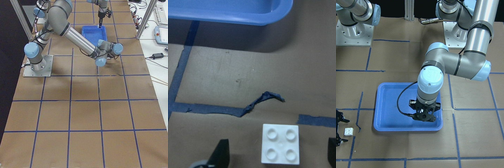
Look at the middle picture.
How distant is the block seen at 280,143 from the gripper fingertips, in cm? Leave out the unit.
2.1
